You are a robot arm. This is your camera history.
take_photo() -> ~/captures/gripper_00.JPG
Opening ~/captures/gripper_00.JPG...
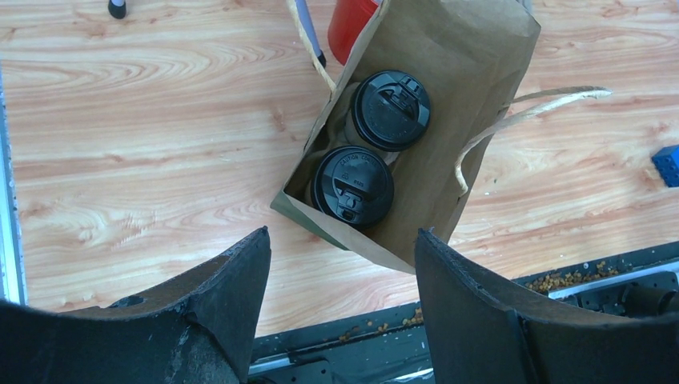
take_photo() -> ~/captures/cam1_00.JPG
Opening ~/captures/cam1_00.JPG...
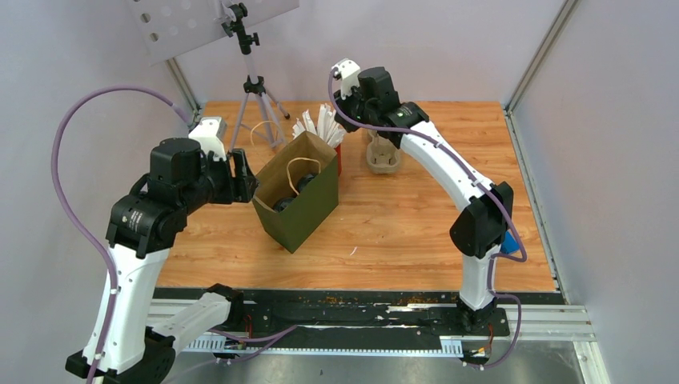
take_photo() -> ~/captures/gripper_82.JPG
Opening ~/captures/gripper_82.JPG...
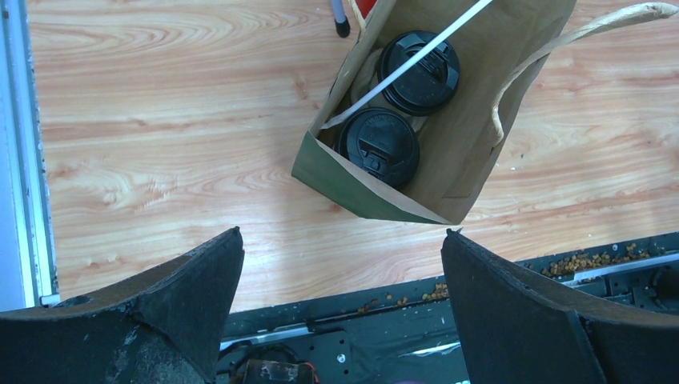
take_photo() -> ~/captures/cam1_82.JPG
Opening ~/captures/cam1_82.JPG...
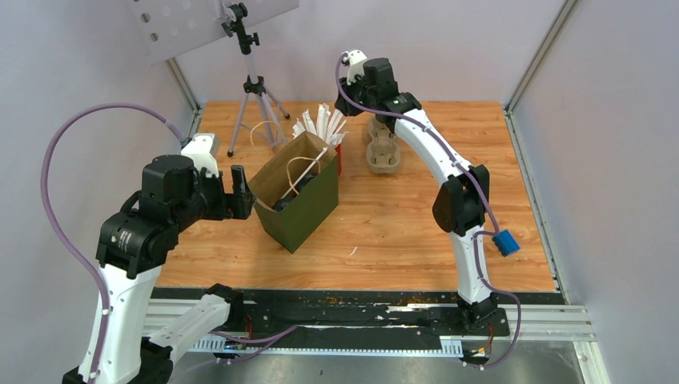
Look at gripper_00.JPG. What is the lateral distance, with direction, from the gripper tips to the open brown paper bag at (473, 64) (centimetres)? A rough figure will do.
12 cm to the right

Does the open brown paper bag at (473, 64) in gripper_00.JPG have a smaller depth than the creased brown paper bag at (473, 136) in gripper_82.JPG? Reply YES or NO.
NO

